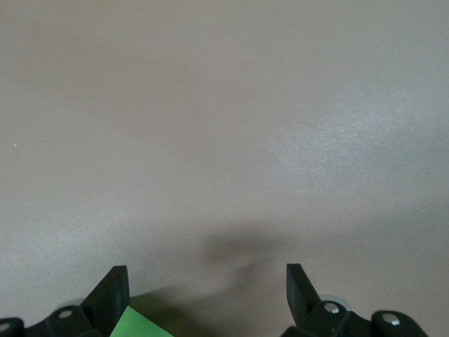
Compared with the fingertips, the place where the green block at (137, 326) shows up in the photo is lower.
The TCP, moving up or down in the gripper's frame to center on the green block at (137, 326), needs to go 63 mm down.
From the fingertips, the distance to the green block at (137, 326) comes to 91 mm.
